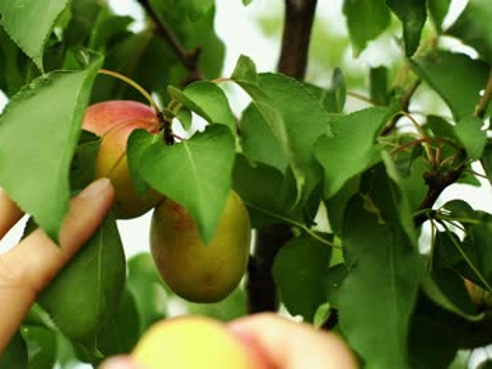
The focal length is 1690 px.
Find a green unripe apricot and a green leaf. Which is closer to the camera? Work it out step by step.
Green unripe apricot: pixel (197, 256), depth: about 77.2 cm
Green leaf: pixel (42, 143), depth: about 68.9 cm
Depths: 68.9 < 77.2
Answer: green leaf
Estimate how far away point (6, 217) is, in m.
0.727
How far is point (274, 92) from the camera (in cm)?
74.7
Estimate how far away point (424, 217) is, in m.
0.770
